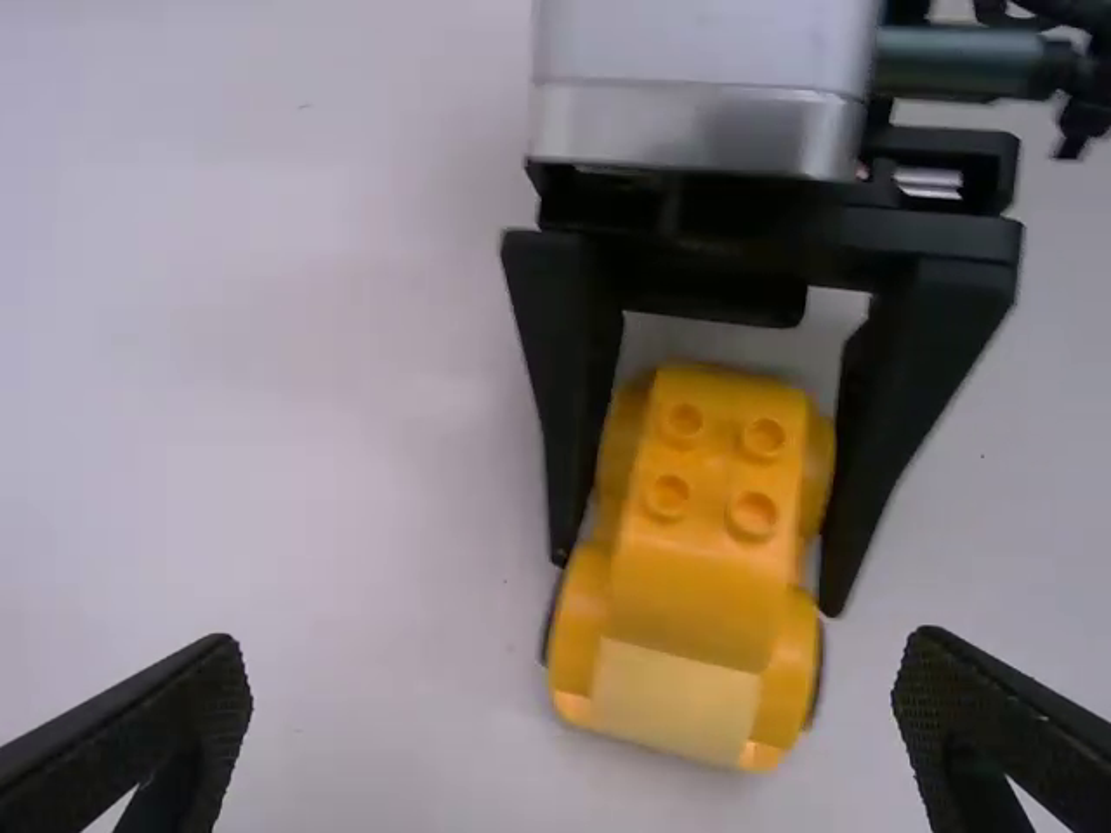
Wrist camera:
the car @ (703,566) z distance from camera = 5.5 in.
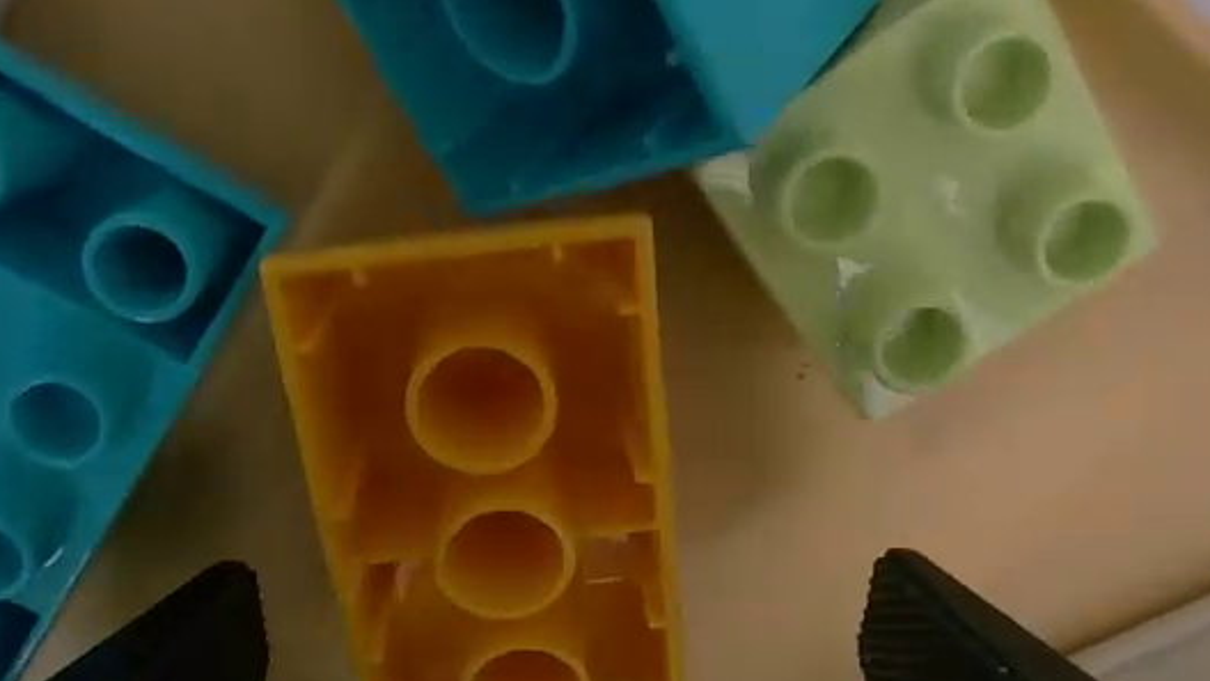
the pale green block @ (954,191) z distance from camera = 3.0 in.
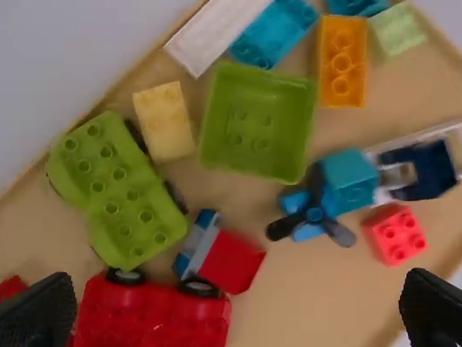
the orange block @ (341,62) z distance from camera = 9.3 in.
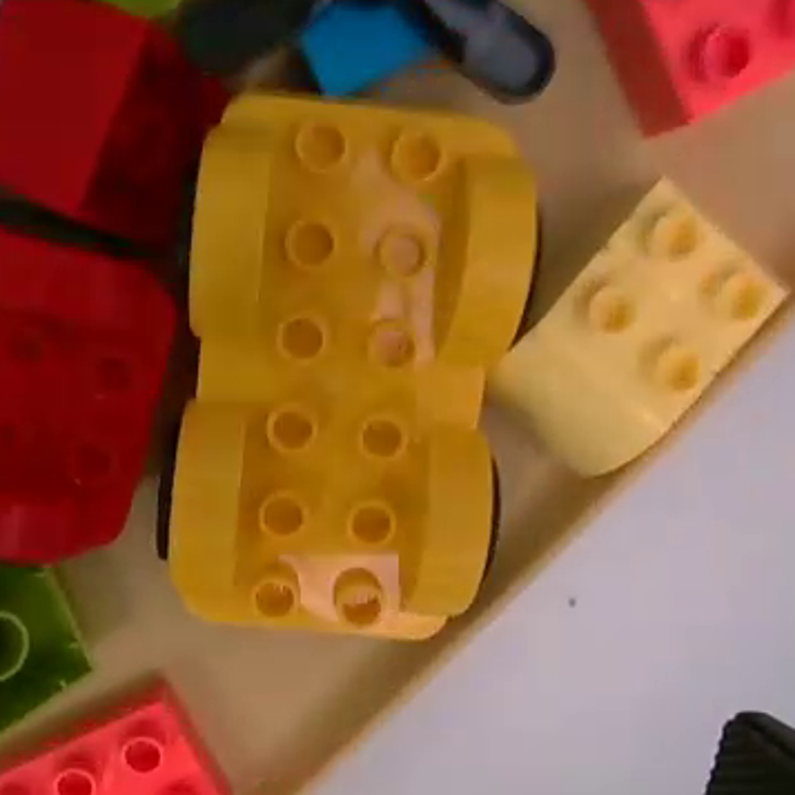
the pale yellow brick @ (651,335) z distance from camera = 6.0 in.
